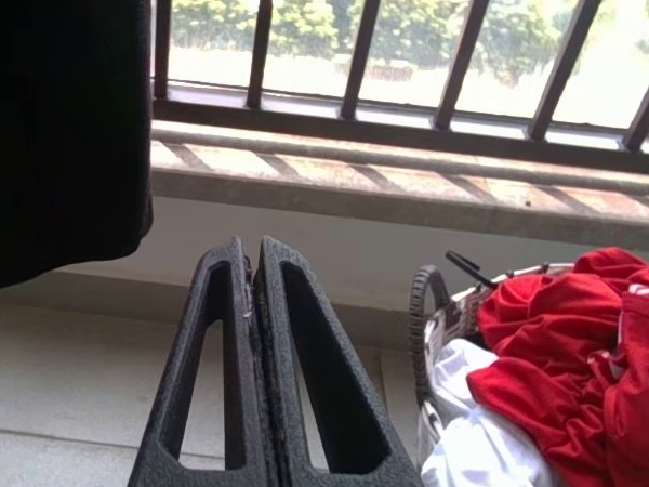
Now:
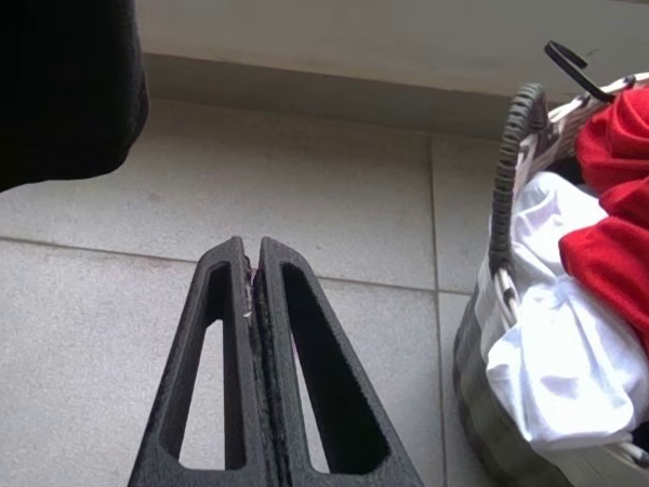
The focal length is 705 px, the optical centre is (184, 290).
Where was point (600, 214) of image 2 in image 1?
[494, 358]
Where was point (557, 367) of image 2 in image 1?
[473, 464]
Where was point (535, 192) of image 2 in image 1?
[448, 350]
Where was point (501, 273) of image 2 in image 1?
[425, 404]
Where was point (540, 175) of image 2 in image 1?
[451, 341]
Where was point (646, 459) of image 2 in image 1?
out of view
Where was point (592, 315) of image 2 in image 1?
[496, 427]
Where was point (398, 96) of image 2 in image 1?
[347, 316]
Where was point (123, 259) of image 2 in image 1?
[114, 448]
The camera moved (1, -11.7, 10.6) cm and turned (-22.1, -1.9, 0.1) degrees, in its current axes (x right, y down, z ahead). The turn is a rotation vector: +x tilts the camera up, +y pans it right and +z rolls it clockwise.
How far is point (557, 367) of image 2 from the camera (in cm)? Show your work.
In image 1: (473, 464)
Lens distortion: small
Corrected for the turn = (473, 464) rotated by (22.1, 1.9, -0.1) degrees = (495, 188)
Disparity in y = 188 − 367 = -179 px
Pixels from centre = 188 − 290 = -102 px
Depth = (focal length × move down − pixels from centre × move ahead) / disparity = (705 × (-11.7) − (-102) × 10.6) / (-179) = (-8248.5 − (-1081.2)) / (-179) = -7167.3 / (-179) = 40.0 cm
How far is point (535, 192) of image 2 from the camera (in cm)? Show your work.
In image 1: (448, 350)
Lens distortion: small
Corrected for the turn = (448, 350) rotated by (22.1, 1.9, -0.1) degrees = (487, 70)
Disparity in y = 70 − 192 = -122 px
Pixels from centre = 70 − 290 = -220 px
Depth = (focal length × move down − pixels from centre × move ahead) / disparity = (705 × (-11.7) − (-220) × 10.6) / (-122) = (-8248.5 − (-2332)) / (-122) = -5916.5 / (-122) = 48.5 cm
